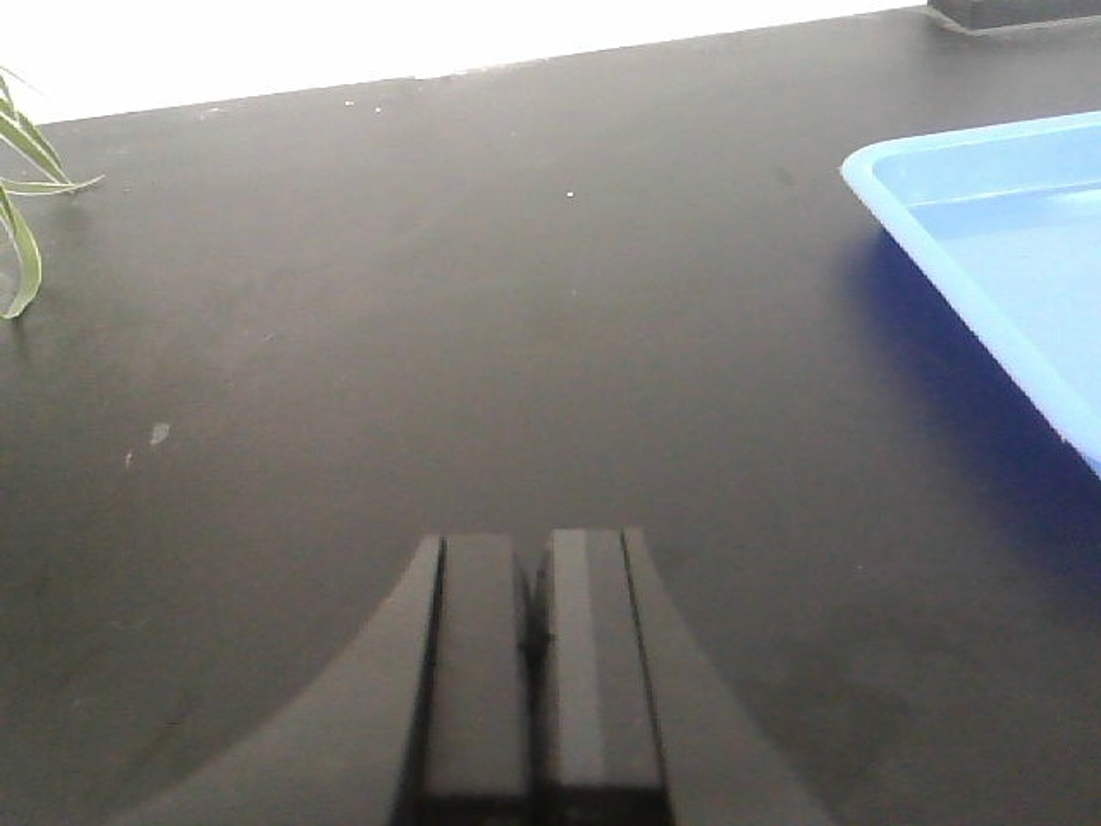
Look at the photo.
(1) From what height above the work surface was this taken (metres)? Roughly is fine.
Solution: 0.22
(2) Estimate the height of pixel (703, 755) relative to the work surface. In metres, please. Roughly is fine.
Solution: 0.15
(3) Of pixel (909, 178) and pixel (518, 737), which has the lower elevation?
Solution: pixel (909, 178)
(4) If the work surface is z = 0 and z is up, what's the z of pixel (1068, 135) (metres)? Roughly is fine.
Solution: 0.03
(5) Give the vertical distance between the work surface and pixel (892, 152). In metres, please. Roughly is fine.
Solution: 0.03
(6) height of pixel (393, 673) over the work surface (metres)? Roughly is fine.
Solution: 0.15
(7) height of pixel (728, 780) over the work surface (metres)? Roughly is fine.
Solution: 0.15
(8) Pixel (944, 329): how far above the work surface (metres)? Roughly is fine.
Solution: 0.00
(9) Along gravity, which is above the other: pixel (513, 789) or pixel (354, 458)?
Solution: pixel (513, 789)
